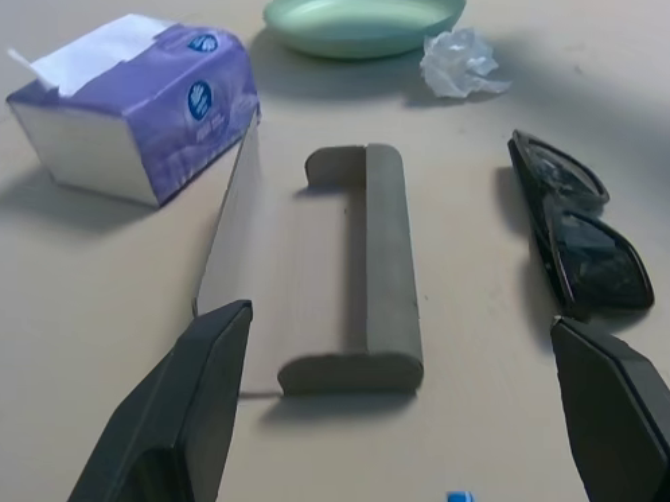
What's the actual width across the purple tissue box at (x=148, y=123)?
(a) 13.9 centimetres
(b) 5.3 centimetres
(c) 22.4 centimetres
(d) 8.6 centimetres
(d) 8.6 centimetres
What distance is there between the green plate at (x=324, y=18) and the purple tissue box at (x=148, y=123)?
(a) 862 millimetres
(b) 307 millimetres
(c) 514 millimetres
(b) 307 millimetres
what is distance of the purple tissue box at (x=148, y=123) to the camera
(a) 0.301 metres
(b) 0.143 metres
(a) 0.301 metres
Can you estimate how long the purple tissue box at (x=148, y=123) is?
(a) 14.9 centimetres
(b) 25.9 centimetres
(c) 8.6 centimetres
(a) 14.9 centimetres
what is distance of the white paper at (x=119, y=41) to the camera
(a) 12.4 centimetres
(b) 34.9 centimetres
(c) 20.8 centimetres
(b) 34.9 centimetres
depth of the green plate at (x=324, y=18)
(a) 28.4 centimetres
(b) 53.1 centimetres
(b) 53.1 centimetres
